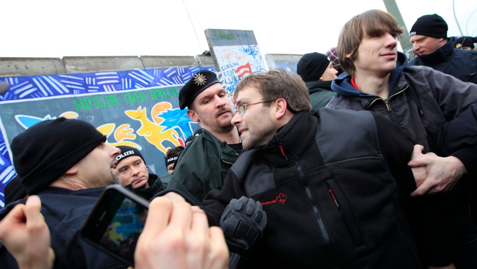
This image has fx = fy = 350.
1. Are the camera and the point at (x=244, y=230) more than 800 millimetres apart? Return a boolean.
False
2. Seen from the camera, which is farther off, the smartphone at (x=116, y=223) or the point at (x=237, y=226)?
point at (x=237, y=226)
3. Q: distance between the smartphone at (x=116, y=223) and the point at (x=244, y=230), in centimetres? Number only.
23.0
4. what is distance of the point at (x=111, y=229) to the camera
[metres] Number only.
0.358
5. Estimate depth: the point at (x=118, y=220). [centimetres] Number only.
35.8
